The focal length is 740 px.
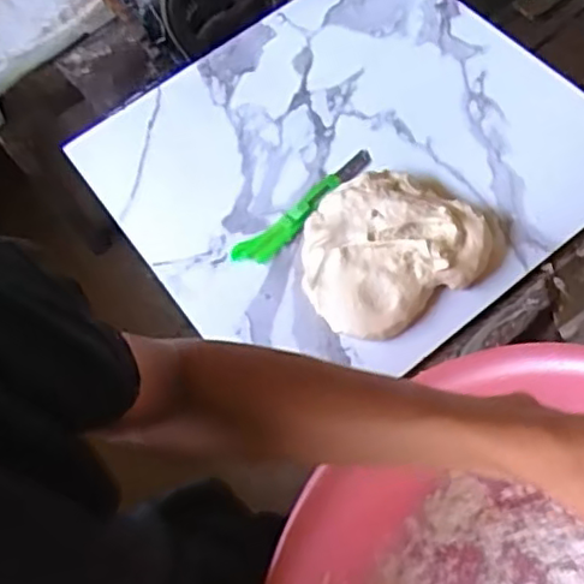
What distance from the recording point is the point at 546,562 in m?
0.596

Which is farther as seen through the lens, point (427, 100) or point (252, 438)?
point (427, 100)

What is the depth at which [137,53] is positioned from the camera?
1186 mm

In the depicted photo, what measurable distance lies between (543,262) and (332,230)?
0.211 metres

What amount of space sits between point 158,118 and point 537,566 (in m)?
0.618

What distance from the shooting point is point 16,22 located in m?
1.329

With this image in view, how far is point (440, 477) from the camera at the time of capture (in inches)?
24.78

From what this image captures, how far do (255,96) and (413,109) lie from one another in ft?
0.610

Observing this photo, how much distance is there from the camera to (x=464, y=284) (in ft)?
2.283

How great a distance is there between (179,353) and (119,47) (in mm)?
926

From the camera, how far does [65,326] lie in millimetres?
367

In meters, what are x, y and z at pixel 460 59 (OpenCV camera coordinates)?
(0.199, -0.272, 0.832)

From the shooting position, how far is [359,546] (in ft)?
1.954

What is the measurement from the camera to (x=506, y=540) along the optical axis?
60.9 centimetres

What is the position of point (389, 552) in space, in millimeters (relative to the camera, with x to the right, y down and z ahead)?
(84, 215, 619)

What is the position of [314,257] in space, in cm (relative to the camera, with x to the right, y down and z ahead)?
(2.5, -3.5, 72.0)

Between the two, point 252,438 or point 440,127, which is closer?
point 252,438

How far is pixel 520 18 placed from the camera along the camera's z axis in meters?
1.308

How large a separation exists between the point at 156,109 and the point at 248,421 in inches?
21.55

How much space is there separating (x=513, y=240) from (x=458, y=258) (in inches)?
2.68
